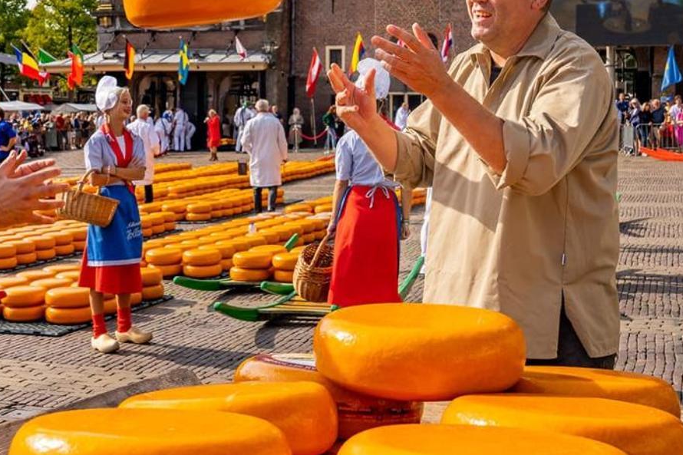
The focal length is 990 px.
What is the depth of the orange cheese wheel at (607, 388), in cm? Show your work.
Edge pixels: (522, 374), (680, 398)
Real span ≈ 32.9 cm
Apparent span = sqrt((680 - 522)^2 + (398 - 374)^2) = 160 px
Depth = focal length * real span / apparent span = 990 * 32.9 / 160 = 203.6 cm
